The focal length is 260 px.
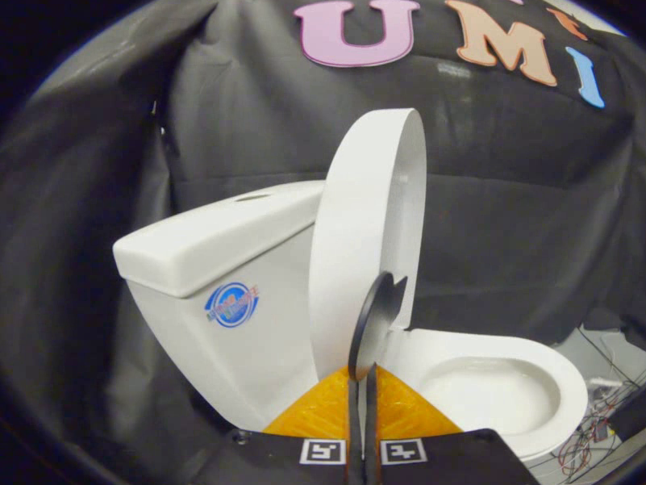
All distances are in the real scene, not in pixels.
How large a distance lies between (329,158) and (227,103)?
301 mm

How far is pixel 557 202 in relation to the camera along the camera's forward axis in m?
0.54

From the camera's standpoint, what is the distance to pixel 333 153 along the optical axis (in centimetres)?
56.8

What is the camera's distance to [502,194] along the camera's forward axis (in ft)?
1.83

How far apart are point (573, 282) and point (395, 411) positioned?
101.3 cm

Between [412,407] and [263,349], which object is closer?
[412,407]

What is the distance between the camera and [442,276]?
64.4cm

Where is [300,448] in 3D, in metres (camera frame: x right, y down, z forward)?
(-0.011, 0.070, 0.056)

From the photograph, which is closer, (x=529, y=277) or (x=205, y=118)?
(x=205, y=118)

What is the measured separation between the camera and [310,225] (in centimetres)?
33.1

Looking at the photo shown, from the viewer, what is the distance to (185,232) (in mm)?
202

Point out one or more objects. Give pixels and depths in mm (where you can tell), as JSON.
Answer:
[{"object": "black cloth wall", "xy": [87, 288]}, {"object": "round blue sticker", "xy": [231, 303], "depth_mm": 211}, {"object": "open bowl", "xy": [490, 393], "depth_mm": 336}, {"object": "toilet lid", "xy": [361, 232], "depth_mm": 115}, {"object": "seat", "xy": [554, 372], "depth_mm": 267}]

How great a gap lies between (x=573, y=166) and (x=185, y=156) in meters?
1.06

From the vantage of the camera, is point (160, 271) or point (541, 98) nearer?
point (160, 271)

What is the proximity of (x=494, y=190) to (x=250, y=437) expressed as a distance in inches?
28.04

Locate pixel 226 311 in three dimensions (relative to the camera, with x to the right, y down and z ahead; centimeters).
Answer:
(-8.3, 6.3, 20.4)

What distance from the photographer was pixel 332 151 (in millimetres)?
566

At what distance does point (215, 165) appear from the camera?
0.56 m
